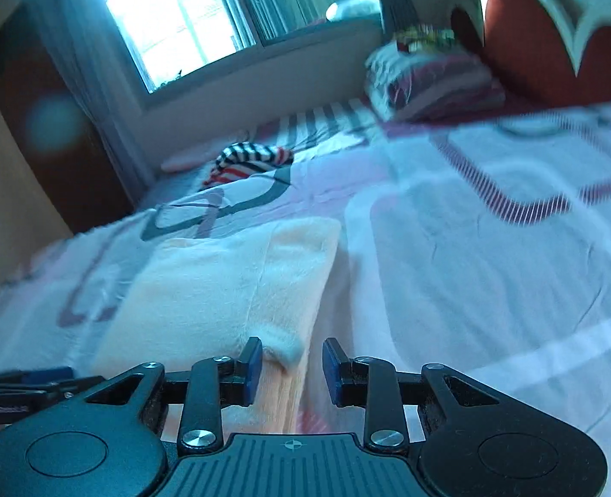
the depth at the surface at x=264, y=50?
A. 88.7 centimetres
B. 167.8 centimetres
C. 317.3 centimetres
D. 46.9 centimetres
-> B
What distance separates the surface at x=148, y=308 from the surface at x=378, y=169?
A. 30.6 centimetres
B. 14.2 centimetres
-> A
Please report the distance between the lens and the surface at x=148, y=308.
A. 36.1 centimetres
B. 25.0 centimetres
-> B
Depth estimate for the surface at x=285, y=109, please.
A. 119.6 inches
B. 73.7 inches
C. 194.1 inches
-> B
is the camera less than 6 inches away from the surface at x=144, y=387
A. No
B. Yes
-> B
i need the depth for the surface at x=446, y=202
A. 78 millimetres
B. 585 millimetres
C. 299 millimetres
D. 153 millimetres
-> C
